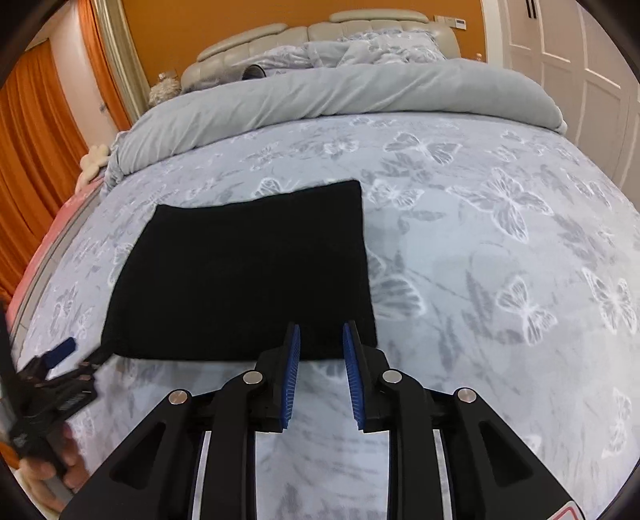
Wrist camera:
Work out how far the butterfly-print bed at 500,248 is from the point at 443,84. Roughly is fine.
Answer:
53 cm
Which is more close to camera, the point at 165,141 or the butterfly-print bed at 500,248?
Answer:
the butterfly-print bed at 500,248
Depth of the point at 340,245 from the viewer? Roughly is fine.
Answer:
19 cm
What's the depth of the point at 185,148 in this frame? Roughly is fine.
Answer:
69 cm
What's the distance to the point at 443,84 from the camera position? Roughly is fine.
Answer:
45 cm
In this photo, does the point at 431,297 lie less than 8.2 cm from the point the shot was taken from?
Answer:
no
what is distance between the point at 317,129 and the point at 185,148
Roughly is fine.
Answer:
49 cm
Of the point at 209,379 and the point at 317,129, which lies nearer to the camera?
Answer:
the point at 209,379
